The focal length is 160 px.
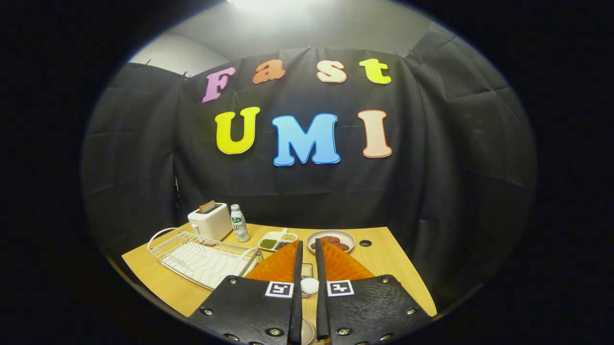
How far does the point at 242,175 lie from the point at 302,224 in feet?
1.488

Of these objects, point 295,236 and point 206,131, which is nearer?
point 295,236

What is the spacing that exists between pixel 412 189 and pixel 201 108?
1425mm

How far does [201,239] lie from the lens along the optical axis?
19.10 inches

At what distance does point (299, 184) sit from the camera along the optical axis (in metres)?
0.802

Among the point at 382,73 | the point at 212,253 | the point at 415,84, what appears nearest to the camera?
the point at 212,253

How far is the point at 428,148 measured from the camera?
2.108 feet

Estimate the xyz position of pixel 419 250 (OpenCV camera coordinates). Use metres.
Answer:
(0.616, 0.469, 0.638)

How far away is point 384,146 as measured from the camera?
74.0 centimetres

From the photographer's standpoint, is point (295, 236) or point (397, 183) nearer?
point (295, 236)

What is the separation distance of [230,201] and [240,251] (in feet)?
1.366

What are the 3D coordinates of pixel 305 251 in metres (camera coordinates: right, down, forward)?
(-0.021, 0.318, 0.537)

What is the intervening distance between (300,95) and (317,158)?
0.407m

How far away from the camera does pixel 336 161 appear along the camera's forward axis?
77.5 centimetres

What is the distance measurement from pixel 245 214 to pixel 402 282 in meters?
0.862

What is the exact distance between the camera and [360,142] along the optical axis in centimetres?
75.2

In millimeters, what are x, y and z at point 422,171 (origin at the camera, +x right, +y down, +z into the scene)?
(584, -45, 676)

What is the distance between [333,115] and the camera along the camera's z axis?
73.9 cm

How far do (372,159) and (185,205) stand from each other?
1282 millimetres

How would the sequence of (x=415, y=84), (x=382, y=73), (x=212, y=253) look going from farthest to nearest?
(x=382, y=73) > (x=415, y=84) > (x=212, y=253)

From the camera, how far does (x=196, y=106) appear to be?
0.759 meters

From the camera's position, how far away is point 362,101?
2.347 ft
